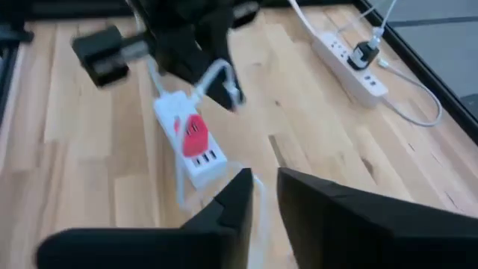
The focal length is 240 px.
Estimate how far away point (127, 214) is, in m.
0.291
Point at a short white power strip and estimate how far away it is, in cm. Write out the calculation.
Pixel: (359, 81)
Edge pixels: (316, 37), (379, 102)
Size in pixels = √((379 − 316)² + (102 − 37)²) = 91 px
Actual size ≈ 17.5 cm
Distance from the camera = focal length × actual size / size in pixels = 240 × 17.5 / 91 = 46.2 cm
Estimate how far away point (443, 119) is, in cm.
44.2
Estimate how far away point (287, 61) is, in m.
0.473
